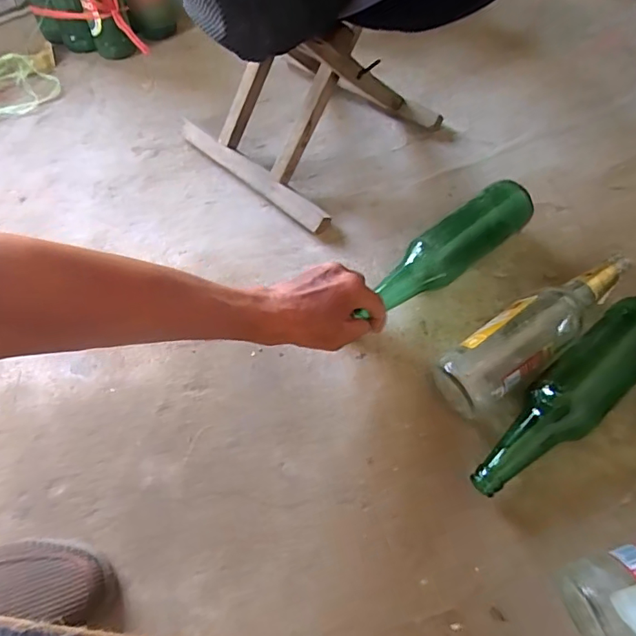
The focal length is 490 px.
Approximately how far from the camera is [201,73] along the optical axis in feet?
2.816

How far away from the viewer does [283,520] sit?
0.501 metres

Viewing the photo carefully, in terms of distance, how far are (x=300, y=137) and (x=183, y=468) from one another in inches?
17.17

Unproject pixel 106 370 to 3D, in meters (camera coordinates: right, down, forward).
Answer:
(-0.250, 0.062, 0.579)

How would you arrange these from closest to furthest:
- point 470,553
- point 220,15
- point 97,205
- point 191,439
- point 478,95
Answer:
point 220,15 → point 470,553 → point 191,439 → point 97,205 → point 478,95

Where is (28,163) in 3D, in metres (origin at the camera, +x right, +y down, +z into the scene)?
(-0.476, -0.253, 0.788)

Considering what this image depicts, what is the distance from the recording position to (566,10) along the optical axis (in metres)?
0.918

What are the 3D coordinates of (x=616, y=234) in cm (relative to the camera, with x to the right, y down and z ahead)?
(39.1, -10.9, 65.5)

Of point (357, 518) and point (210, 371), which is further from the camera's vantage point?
point (210, 371)

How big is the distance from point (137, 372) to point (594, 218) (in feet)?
2.050

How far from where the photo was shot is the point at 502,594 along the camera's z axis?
0.465 m

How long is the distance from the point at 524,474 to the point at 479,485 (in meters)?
0.066

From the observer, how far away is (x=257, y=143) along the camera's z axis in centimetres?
77.8

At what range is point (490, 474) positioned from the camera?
1.558ft

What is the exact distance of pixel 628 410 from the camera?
541 millimetres

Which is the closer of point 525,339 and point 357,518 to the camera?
point 357,518

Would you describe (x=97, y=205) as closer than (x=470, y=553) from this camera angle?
No

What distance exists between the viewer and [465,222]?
23.62 inches

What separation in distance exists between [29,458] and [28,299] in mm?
372

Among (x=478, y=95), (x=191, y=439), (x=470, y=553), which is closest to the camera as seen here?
(x=470, y=553)

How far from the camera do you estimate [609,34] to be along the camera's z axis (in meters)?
0.886

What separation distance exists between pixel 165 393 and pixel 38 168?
1.588ft

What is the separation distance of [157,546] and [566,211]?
2.132ft
